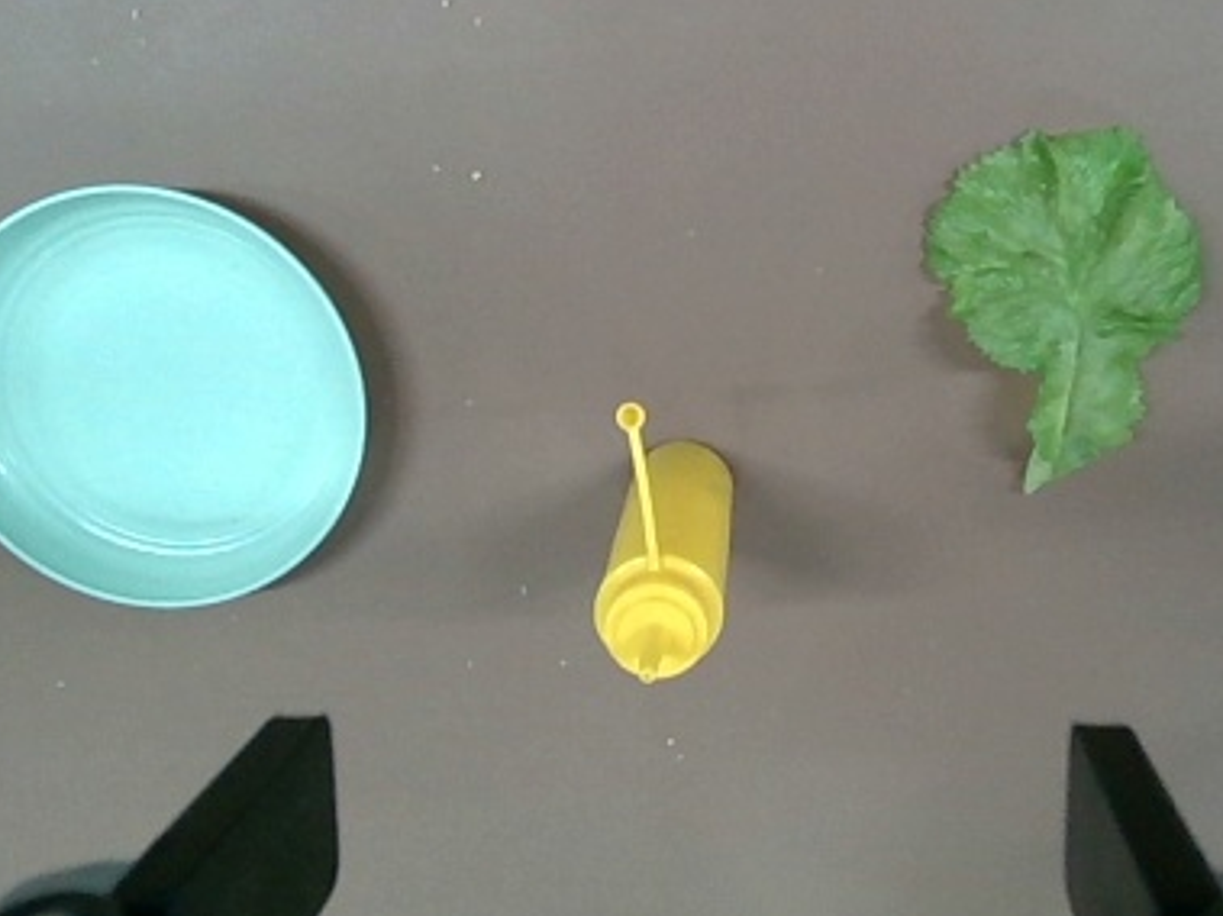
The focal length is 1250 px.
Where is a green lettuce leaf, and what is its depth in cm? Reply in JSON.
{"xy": [1063, 253], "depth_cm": 56.7}
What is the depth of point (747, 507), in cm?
60.2
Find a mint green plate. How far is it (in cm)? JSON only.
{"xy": [146, 382], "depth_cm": 58.0}
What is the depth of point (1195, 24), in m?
0.558
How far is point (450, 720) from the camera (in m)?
0.624
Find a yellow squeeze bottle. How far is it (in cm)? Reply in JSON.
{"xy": [669, 559], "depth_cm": 46.2}
